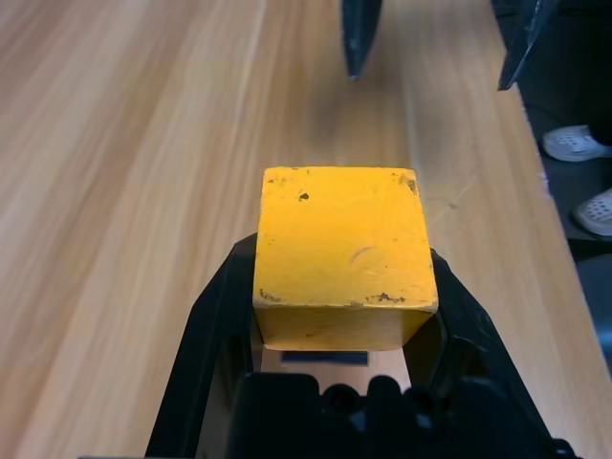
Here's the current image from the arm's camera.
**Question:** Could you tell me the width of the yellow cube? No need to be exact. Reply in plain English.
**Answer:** The true width of the yellow cube is 4 cm.

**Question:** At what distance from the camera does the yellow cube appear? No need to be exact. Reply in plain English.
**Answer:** From the viewpoint of this photo, the yellow cube is 9 cm away.

